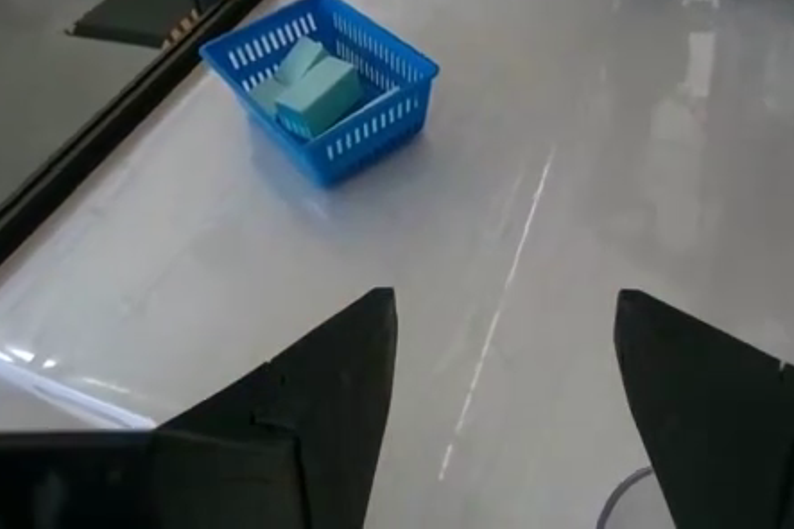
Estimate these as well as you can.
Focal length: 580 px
1. how do i move the hand so it points straight at the teal block near [309, 52], left/right and up/down
A) 127 millimetres to the left, then 17 millimetres up B) 127 millimetres to the right, then 17 millimetres up
A
2. Advance the TCP 200 millimetres along its approach direction: would it remain short of the teal block near [309, 52]?
A) No B) Yes
B
3. Is the blue bin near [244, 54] to the gripper's left or to its right?
A) right B) left
B
